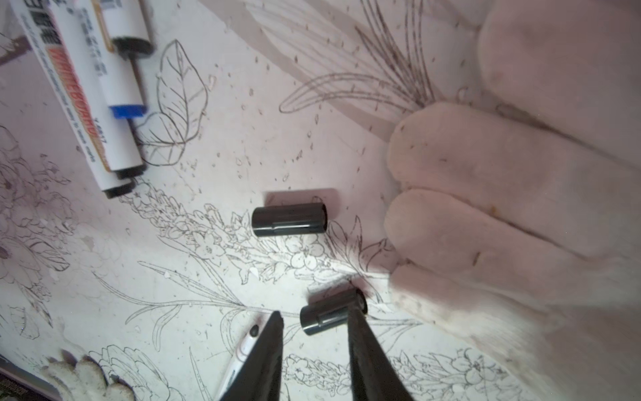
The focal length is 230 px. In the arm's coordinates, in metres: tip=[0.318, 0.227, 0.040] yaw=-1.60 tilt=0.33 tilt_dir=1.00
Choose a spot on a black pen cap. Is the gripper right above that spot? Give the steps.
Black pen cap: pixel (326, 314)
Going straight down, the gripper lands at: (326, 281)
Error right in the picture ≈ 0.001 m
Error up in the picture ≈ -0.012 m
Picture right, in the arm's axes = (cos(yaw), sin(yaw)) = (cos(-1.60), sin(-1.60)) = (-0.029, -1.000)
Picture up, in the arm's axes = (-sin(yaw), cos(yaw)) = (1.000, -0.029)
Move = error right · picture right + error up · picture up = 0.001 · (-0.029, -1.000) + (-0.012) · (1.000, -0.029) = (-0.012, -0.001) m
New position = tip + move = (0.318, 0.227) + (-0.012, -0.001) = (0.306, 0.226) m
Length of the move = √((-0.012)² + (-0.001)²) = 0.012 m
Lined up (within 0.02 m)? 0.012 < 0.02, so yes
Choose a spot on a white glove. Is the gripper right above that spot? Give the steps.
White glove: pixel (502, 174)
Going straight down, the gripper lands at: (326, 281)
Error right in the picture ≈ 0.064 m
Error up in the picture ≈ 0.060 m
Picture right, in the arm's axes = (cos(yaw), sin(yaw)) = (cos(-1.60), sin(-1.60)) = (-0.029, -1.000)
Picture up, in the arm's axes = (-sin(yaw), cos(yaw)) = (1.000, -0.029)
Move = error right · picture right + error up · picture up = 0.064 · (-0.029, -1.000) + 0.060 · (1.000, -0.029) = (0.058, -0.066) m
New position = tip + move = (0.318, 0.227) + (0.058, -0.066) = (0.376, 0.161) m
Length of the move = √(0.058² + (-0.066)²) = 0.088 m
Lined up (within 0.02 m)? 0.088 ≥ 0.02, so no
